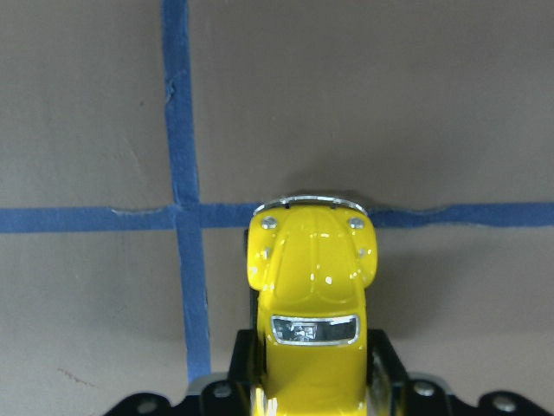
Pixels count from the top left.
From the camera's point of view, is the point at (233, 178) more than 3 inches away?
Yes.
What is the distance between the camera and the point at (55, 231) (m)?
0.161 metres.
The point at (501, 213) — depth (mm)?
163 millimetres.
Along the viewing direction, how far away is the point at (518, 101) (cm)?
15.6 centimetres.
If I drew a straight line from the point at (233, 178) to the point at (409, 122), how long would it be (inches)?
2.9 inches.
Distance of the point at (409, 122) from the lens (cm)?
15.7 centimetres.
